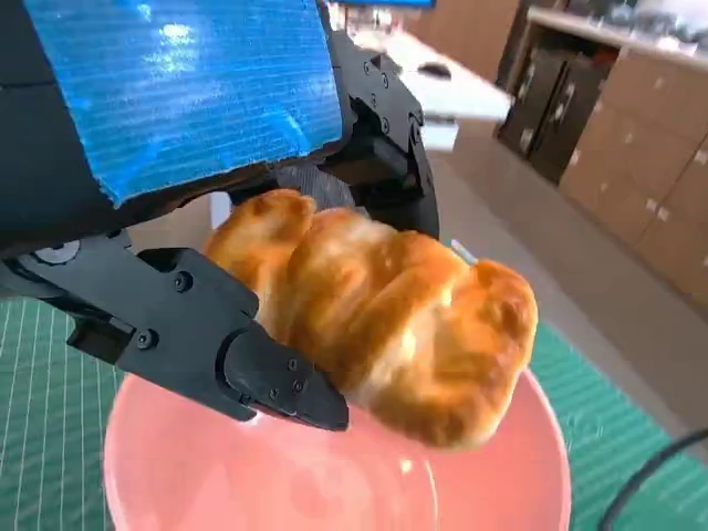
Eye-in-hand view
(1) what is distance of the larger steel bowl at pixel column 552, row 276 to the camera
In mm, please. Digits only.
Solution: No larger steel bowl in this image
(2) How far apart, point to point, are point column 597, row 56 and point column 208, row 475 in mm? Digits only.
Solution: 2708
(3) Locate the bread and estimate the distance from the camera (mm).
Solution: column 387, row 326, 114 millimetres
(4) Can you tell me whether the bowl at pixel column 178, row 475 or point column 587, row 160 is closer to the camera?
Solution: bowl at pixel column 178, row 475
